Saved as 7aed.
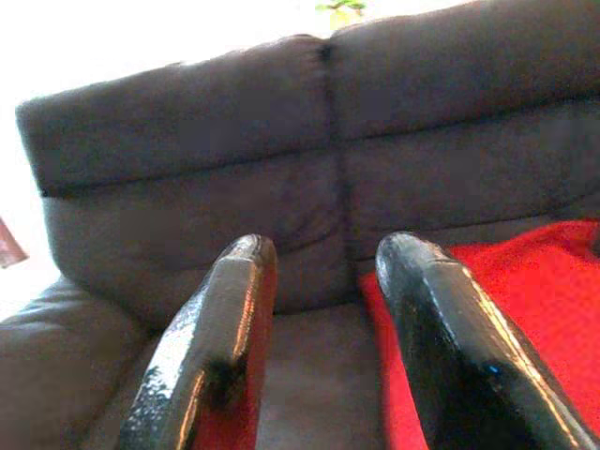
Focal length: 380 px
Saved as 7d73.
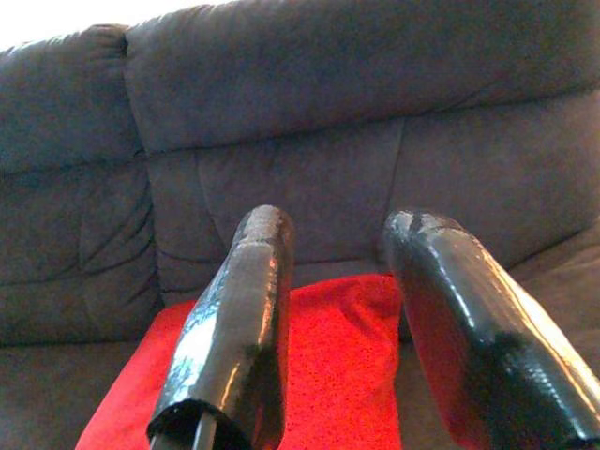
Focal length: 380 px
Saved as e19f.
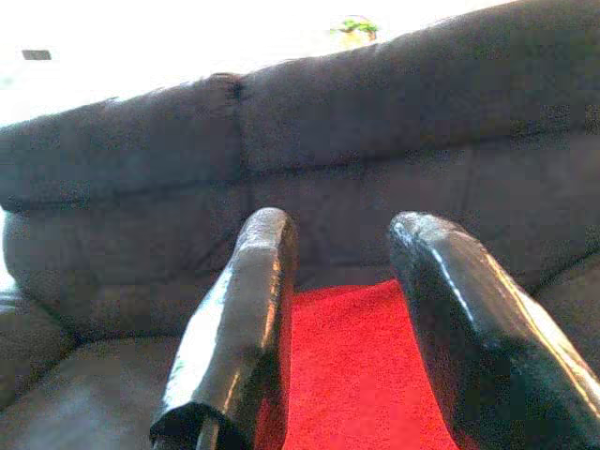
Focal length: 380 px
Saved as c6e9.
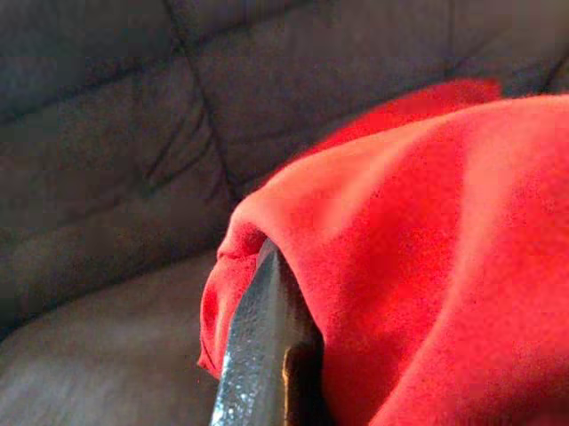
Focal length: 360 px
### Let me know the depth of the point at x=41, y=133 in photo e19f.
Approx. 30.2 in.

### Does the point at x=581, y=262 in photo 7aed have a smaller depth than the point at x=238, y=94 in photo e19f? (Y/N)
Y.

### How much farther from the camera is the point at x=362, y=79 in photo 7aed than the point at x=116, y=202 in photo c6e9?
4.1 in.

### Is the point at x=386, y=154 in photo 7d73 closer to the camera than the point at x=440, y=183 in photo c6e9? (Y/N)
N.

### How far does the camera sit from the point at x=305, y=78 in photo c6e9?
Approx. 20.0 in.

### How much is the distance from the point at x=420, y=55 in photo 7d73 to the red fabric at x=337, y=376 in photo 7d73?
Approx. 14.5 in.

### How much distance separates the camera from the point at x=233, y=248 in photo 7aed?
Approx. 3.4 in.

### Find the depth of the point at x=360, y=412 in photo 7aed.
Approx. 19.5 in.

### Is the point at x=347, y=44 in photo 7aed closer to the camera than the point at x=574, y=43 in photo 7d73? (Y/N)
N.

